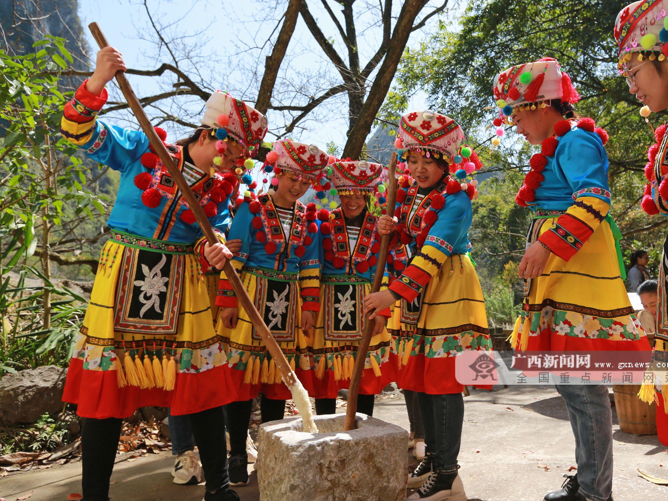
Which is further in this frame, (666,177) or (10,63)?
(10,63)

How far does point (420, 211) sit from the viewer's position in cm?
274

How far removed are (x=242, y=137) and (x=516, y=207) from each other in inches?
424

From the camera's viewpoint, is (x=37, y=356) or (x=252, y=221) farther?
(x=37, y=356)

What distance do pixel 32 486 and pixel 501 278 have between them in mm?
12338

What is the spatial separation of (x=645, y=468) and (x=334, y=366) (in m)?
1.79

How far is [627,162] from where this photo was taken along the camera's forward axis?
305 inches

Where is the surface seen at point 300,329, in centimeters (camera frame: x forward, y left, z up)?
(316, 20, -47)

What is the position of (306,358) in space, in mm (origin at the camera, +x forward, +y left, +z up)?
(3143, 161, -643)

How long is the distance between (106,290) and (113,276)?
0.06 m

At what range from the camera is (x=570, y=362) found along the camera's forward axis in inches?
84.0

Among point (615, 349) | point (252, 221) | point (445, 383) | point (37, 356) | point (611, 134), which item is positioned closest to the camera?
point (615, 349)

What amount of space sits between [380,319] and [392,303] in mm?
134

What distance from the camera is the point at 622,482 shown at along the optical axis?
106 inches

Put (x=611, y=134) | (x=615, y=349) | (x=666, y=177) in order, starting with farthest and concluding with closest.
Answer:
(x=611, y=134), (x=615, y=349), (x=666, y=177)

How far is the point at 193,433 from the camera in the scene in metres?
2.33

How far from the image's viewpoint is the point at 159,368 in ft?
7.40

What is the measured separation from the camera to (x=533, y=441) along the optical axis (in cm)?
374

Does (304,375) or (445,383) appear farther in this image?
(304,375)

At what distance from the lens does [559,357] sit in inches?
85.3

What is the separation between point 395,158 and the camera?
279 cm

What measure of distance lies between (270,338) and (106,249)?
0.81 metres

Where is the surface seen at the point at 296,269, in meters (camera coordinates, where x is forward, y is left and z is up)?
(3.18, 0.23, -0.11)
